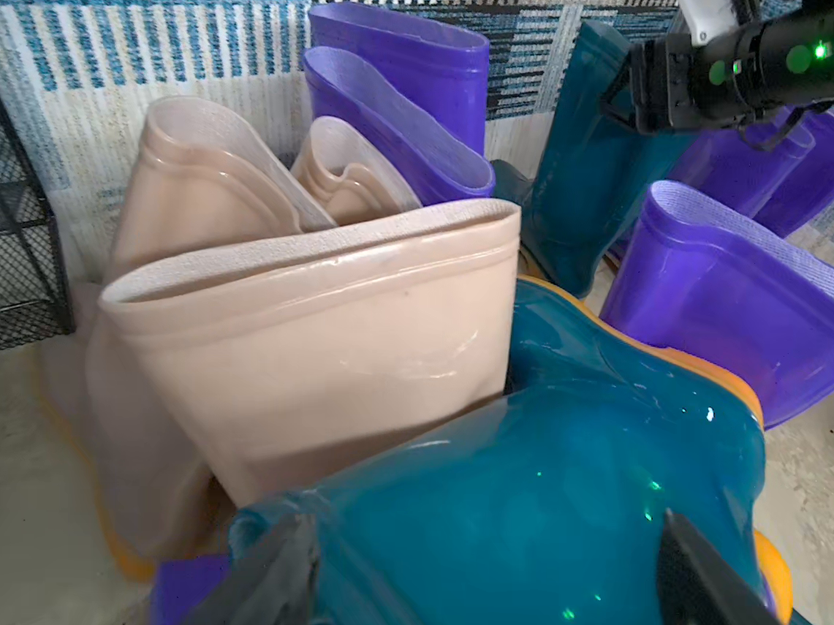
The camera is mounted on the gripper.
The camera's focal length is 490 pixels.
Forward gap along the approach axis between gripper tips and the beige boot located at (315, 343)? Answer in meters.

0.098 metres

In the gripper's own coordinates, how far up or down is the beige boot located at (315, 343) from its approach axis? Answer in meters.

Down 0.028 metres

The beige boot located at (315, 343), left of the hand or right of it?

Left

